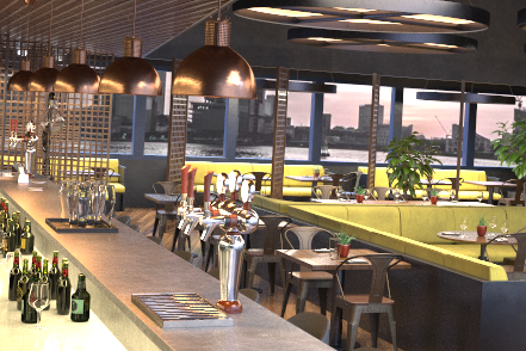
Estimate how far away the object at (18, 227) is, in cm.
733.7
